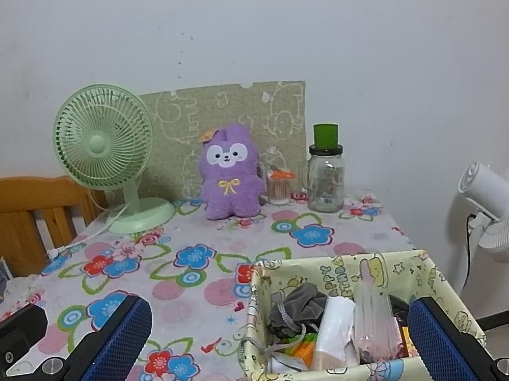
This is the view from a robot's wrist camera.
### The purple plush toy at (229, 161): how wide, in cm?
12.4 cm

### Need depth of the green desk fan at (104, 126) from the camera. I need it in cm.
50.8 cm

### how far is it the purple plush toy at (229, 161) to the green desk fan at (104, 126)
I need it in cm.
27.8 cm

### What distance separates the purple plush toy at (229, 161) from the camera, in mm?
673 mm

